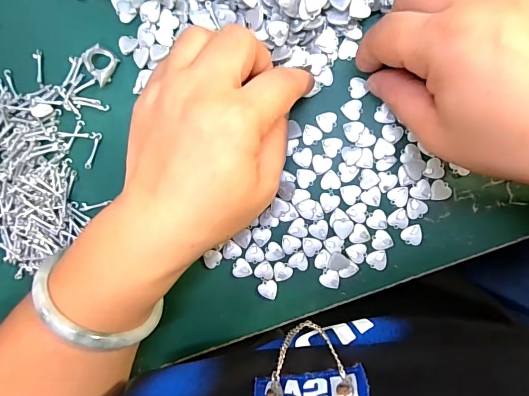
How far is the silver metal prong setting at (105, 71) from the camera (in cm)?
24.4
